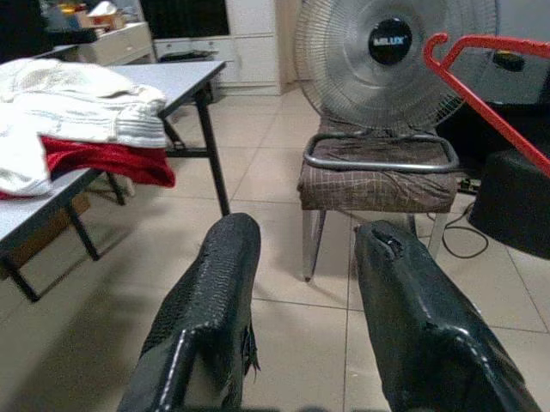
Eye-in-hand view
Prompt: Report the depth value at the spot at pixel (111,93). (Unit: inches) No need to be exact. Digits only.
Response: 21

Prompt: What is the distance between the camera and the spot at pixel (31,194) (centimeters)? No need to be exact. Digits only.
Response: 38

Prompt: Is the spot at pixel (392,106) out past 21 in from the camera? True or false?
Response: True

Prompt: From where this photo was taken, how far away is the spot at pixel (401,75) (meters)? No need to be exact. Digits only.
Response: 0.86

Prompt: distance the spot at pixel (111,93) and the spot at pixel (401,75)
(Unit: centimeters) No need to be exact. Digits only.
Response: 67

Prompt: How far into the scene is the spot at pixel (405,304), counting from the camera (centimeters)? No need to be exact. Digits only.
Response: 7

